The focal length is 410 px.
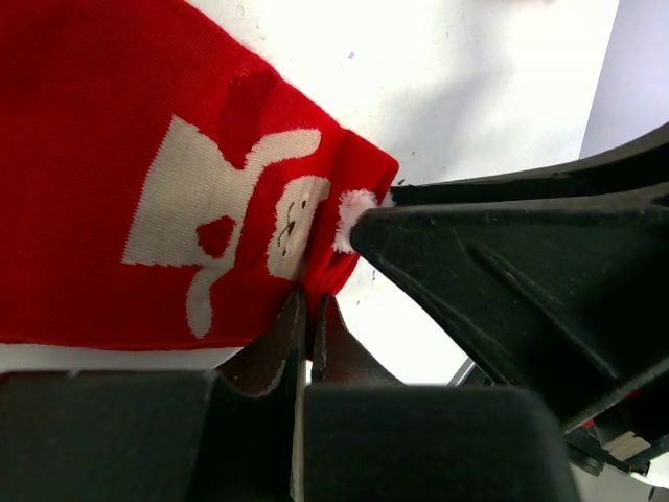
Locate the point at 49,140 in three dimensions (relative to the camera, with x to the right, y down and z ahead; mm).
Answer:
(-53, -21, 76)

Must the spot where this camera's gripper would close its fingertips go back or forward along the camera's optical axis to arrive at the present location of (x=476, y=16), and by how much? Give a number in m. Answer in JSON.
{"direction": "forward", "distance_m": 0.059}

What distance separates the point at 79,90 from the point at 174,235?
0.04 m

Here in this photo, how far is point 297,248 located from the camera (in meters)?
0.14

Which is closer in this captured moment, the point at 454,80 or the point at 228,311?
the point at 228,311

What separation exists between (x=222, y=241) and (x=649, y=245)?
0.354ft

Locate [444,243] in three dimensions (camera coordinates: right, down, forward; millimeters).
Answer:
(32, -3, 116)

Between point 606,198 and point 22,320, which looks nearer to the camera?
point 22,320

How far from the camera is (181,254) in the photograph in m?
0.10

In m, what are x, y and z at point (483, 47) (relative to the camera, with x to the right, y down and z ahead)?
(0.084, -0.114, 0.225)

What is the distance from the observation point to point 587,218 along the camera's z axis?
9.8cm

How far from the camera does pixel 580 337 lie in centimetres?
10.7

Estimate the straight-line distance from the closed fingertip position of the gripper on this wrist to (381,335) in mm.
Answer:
96

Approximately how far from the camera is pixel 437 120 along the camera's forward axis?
21.0 cm

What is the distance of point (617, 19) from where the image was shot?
1.575 ft

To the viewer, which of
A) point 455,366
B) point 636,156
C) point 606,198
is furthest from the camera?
point 455,366

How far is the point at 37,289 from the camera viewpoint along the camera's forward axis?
8.1 centimetres

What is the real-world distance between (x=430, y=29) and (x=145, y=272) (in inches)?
6.23

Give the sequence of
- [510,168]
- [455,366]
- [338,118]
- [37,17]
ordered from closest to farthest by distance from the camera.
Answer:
[37,17], [338,118], [510,168], [455,366]

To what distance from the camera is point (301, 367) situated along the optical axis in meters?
0.08

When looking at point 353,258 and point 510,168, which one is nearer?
point 353,258

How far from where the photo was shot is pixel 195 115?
0.317ft

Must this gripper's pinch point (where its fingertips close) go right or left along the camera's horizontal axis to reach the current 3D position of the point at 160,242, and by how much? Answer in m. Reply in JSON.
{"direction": "left", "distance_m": 0.036}

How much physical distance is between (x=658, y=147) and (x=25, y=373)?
0.511 feet

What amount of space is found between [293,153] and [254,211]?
22 millimetres

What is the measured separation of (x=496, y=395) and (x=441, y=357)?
1.038 ft

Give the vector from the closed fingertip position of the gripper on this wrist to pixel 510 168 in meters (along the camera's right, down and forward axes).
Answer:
(0.148, -0.085, 0.177)
